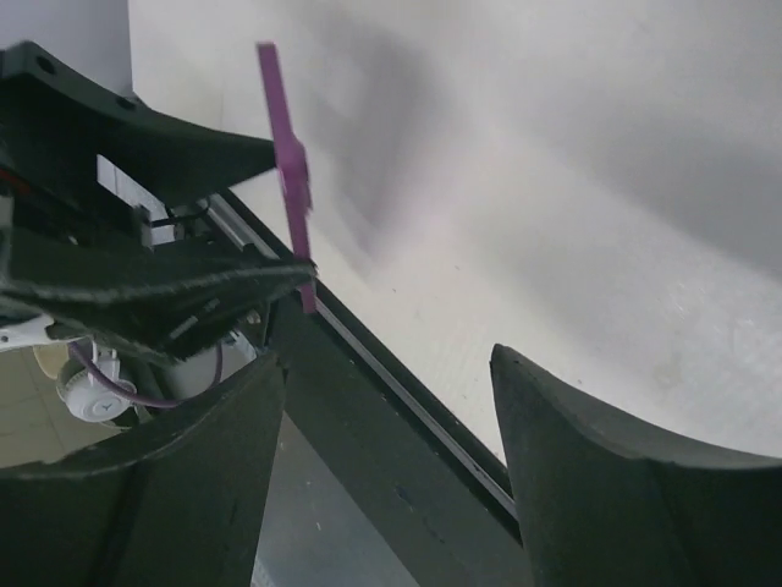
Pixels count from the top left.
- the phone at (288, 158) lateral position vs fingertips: 0.036 metres left
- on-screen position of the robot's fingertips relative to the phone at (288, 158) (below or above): below
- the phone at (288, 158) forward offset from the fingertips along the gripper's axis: 0.068 metres
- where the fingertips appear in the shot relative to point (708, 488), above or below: above
